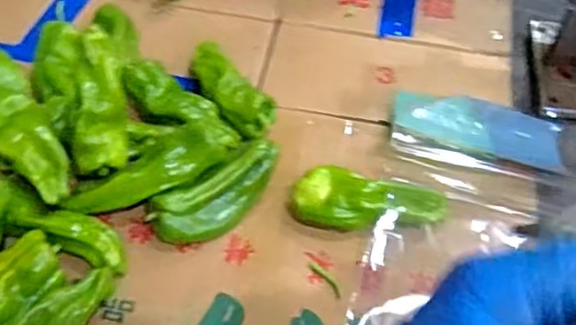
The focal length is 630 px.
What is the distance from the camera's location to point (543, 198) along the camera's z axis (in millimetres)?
655

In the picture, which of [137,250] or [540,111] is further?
[540,111]

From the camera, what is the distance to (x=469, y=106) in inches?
28.41

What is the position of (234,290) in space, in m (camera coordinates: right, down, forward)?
(-0.050, 0.121, 0.590)

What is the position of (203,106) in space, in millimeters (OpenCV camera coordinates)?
(-91, -61, 671)

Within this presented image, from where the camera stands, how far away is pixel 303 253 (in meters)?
0.618

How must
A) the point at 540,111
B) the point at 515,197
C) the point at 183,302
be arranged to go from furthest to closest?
1. the point at 540,111
2. the point at 515,197
3. the point at 183,302

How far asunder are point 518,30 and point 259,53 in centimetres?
33.0

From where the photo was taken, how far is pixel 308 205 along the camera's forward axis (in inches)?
24.12

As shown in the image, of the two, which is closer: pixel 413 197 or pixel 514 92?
pixel 413 197

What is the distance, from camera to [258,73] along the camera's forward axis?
757 millimetres

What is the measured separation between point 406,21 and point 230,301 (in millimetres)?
438

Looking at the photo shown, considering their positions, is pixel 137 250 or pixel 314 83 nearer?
pixel 137 250

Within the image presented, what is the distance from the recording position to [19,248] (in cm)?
54.6

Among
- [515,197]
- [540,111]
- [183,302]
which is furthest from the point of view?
[540,111]

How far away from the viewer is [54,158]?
1.969 feet

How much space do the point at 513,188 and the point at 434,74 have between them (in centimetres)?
17.3

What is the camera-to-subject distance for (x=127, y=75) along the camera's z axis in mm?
676

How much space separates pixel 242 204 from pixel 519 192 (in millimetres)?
287

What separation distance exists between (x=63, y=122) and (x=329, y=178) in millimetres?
283

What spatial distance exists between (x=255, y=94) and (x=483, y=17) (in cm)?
34.2

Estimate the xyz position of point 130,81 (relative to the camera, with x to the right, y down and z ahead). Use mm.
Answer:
(-173, -89, 676)

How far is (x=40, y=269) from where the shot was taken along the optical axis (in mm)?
547
